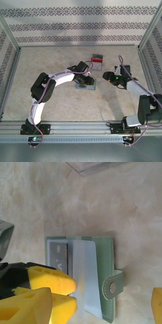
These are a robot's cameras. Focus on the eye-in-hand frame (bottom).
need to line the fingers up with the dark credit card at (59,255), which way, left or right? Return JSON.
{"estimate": "left"}
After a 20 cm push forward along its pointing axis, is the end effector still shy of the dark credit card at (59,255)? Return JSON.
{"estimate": false}
